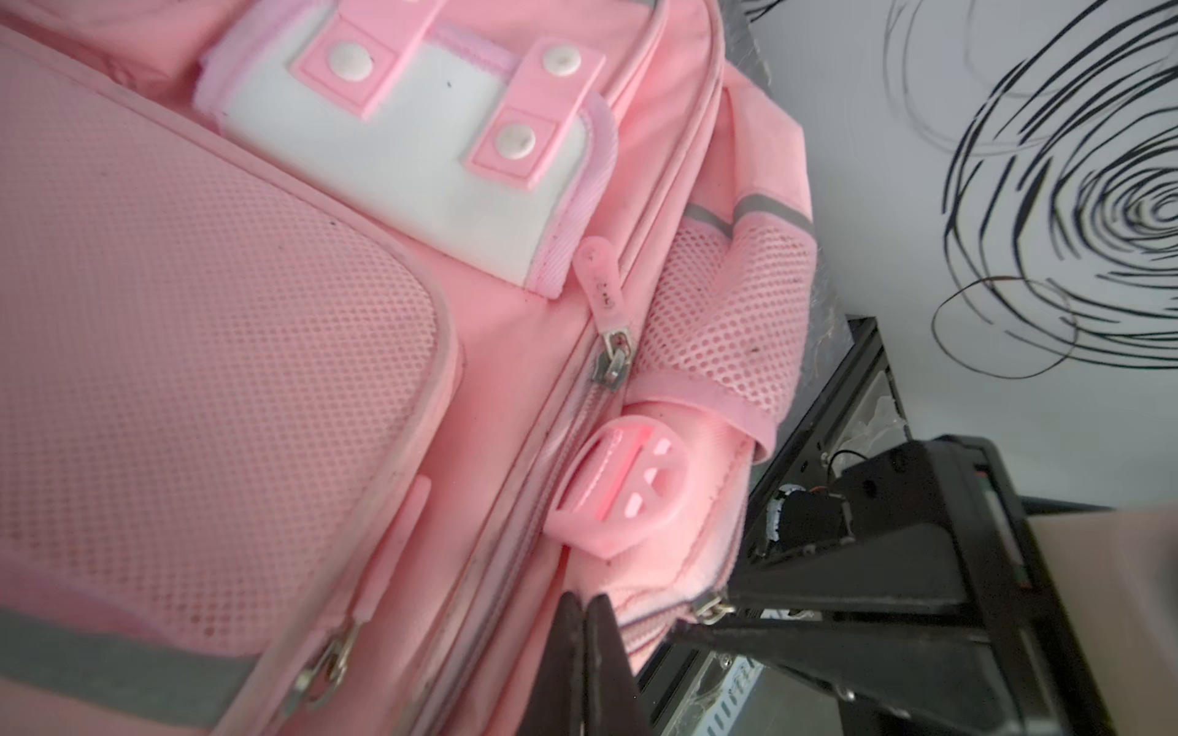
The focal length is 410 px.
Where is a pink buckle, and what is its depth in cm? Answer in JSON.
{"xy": [619, 499], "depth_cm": 9.5}
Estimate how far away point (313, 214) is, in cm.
11.1
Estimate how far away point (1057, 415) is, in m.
0.466
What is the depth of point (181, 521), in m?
0.083
